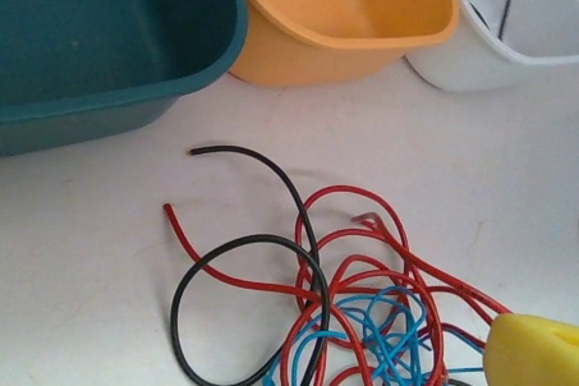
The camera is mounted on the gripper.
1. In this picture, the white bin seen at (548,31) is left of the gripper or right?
Right.
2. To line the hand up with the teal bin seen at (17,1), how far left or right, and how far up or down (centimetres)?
10.2 centimetres left, 3.4 centimetres up.
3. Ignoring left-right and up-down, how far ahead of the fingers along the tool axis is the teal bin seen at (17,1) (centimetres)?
17.7 centimetres.
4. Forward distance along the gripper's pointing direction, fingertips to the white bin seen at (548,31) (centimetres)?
34.2 centimetres.
